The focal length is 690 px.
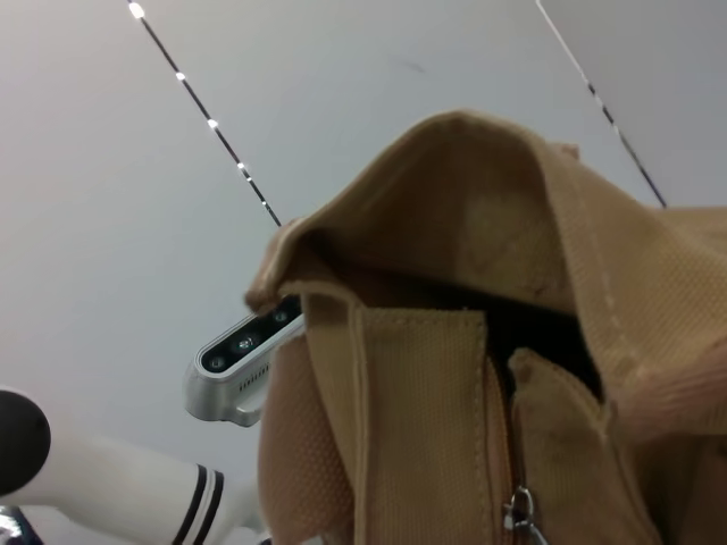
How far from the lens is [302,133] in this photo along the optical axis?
810 millimetres

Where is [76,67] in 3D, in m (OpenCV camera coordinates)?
(-0.328, -0.230, 0.773)

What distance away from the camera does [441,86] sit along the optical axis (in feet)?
2.750

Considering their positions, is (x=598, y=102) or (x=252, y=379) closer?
(x=252, y=379)

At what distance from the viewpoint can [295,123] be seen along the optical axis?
2.655 ft

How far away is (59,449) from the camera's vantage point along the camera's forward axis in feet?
1.490

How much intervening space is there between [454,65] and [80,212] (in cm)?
46.9

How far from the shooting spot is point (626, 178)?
868 millimetres

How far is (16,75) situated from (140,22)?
147 mm

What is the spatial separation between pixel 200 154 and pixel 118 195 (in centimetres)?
10.1

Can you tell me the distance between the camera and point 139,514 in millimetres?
486

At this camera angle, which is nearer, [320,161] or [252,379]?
[252,379]

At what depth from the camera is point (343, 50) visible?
82.2cm

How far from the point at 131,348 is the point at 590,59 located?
63.7 cm

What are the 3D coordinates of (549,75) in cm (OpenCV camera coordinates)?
(22.0, -24.5, 85.7)

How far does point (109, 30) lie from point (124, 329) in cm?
33.8

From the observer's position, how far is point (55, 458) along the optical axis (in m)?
0.450

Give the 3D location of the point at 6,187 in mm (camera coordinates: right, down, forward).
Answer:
(-396, -93, 754)

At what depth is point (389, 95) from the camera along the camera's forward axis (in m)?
0.828

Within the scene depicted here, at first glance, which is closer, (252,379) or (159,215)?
(252,379)

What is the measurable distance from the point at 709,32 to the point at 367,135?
0.381m
